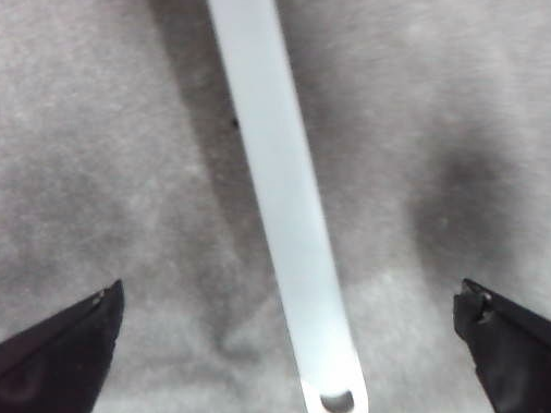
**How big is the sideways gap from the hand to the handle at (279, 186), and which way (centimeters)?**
0.4cm to the left.

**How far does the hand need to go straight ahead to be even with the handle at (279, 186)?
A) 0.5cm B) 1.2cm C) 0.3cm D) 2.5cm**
D) 2.5cm

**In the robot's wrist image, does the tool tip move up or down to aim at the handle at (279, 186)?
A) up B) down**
A) up

